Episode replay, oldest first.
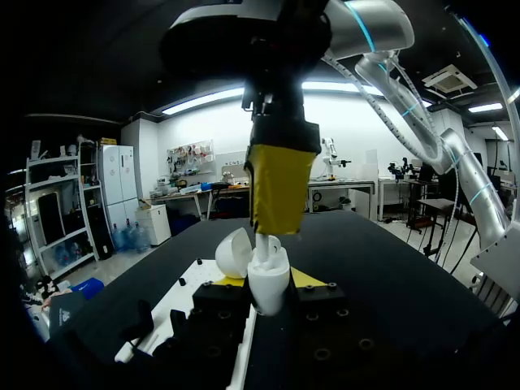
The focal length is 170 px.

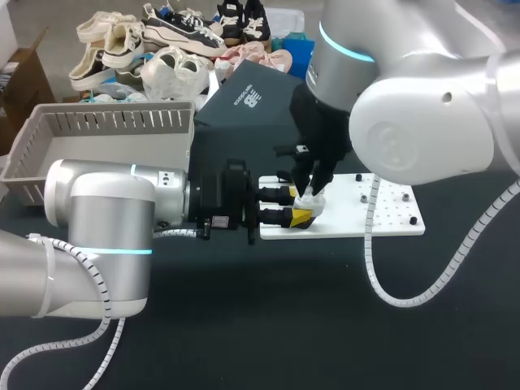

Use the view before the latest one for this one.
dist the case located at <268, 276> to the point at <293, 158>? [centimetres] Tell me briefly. They're about 6.9 cm apart.
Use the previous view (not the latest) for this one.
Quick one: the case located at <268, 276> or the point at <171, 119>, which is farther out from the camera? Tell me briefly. I'd go with the point at <171, 119>.
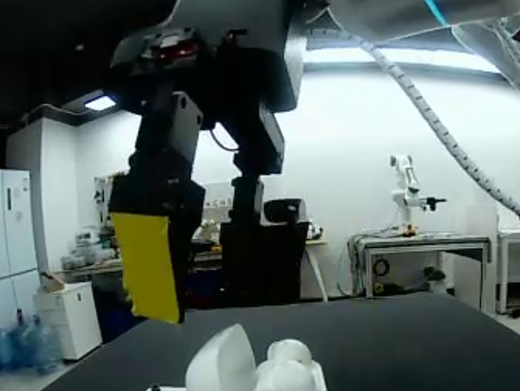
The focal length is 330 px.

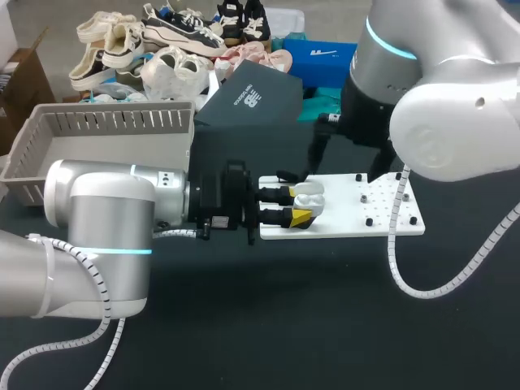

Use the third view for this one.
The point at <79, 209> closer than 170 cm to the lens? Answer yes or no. no
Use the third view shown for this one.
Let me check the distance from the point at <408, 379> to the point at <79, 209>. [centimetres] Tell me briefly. Best guess: 407.3 cm.
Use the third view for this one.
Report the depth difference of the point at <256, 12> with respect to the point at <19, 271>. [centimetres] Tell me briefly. Estimated -248.6 cm.
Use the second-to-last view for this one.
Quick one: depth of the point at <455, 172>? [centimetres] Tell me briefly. Close to 282.8 cm.
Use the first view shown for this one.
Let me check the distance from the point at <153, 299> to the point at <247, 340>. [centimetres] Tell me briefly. About 19.0 cm.
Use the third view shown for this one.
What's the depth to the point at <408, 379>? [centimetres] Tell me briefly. I'd say 29.0 cm.
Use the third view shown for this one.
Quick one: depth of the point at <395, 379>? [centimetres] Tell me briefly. 29.7 cm or so.
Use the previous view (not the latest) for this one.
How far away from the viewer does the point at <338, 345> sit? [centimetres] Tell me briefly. About 42.3 cm from the camera.
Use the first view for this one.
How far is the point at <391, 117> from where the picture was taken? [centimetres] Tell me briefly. Somewhere near 265.1 cm.
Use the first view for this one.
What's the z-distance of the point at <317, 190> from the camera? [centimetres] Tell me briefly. Maybe 279.9 cm.
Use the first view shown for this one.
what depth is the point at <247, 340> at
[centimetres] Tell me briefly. I'd say 14.9 cm.
